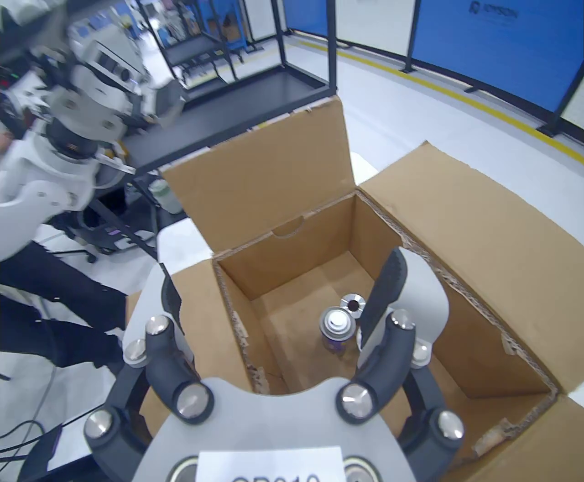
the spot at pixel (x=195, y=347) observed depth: 9.2 inches
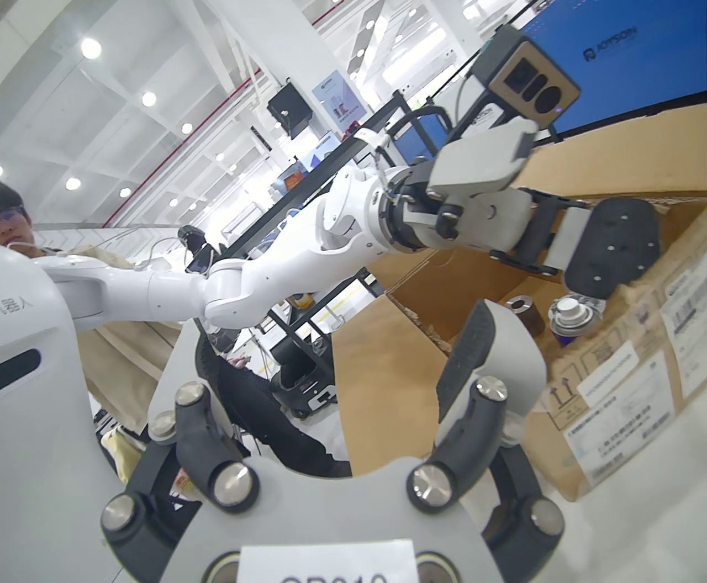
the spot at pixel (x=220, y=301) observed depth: 15.7 inches
